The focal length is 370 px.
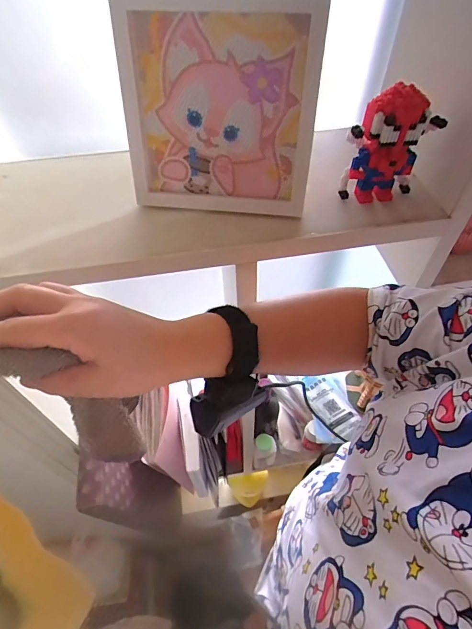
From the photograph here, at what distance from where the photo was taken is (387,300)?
339 millimetres

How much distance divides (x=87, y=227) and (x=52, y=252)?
0.049m

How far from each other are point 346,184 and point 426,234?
98 millimetres

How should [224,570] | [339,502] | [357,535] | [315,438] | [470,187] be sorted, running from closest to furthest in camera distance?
[357,535] < [339,502] < [470,187] < [315,438] < [224,570]

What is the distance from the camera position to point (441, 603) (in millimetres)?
190

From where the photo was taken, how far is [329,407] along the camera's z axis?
3.242 ft

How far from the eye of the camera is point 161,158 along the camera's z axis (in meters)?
0.378

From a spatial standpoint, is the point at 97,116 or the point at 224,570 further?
the point at 224,570

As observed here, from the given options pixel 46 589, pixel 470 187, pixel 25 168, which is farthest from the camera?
pixel 25 168

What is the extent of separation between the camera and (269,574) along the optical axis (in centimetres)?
52.5

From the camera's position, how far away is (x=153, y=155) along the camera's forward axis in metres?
0.377

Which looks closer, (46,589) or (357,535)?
(46,589)

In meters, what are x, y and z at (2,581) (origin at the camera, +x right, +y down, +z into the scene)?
(-0.128, 0.147, 0.204)

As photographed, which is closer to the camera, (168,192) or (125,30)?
(125,30)

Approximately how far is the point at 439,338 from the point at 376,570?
16.9cm

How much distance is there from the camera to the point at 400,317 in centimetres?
32.4

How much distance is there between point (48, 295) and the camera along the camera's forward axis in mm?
263

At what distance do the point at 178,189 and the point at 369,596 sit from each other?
0.374m

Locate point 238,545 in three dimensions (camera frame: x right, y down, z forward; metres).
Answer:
(0.009, 0.749, 1.205)

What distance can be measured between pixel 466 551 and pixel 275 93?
35.6 centimetres

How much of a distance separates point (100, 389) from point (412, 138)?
1.121ft

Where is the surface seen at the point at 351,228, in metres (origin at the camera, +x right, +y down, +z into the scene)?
(0.115, -0.085, 0.369)

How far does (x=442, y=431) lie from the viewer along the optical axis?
248mm
